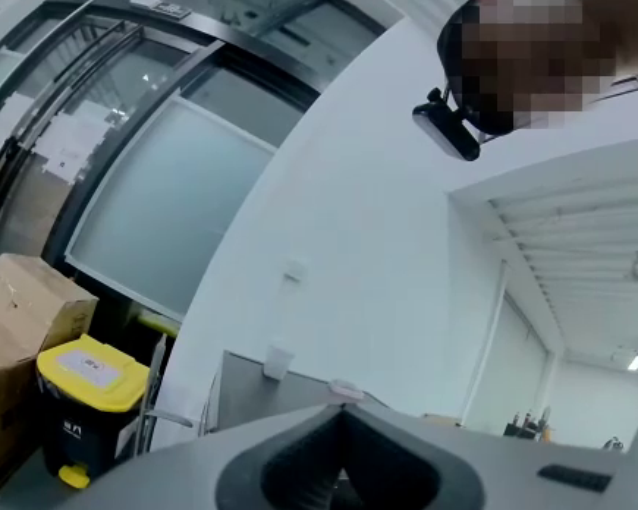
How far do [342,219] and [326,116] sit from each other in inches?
23.90

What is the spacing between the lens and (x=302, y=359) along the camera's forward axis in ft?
3.211

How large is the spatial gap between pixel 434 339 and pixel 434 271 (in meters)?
0.475

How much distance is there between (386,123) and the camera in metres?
1.364

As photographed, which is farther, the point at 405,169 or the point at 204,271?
the point at 405,169

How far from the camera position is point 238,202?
4.195 ft

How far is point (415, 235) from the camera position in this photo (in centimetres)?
134.5

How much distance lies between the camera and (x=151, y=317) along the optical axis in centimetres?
123.8

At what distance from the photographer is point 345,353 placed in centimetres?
106.4

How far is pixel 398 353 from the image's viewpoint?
1193 mm

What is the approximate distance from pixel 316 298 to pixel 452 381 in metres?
1.369

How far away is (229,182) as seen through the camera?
1274mm

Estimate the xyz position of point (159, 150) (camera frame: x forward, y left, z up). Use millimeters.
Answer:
(1138, 926, 641)

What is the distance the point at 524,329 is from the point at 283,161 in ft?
11.999

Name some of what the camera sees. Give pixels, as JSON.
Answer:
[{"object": "yellow-lidded bin", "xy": [88, 386]}]

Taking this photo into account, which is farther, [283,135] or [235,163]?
[283,135]

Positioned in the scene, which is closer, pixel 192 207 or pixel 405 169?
pixel 192 207

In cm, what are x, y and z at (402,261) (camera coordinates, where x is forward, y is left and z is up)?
(127.5, -50.0, -3.0)
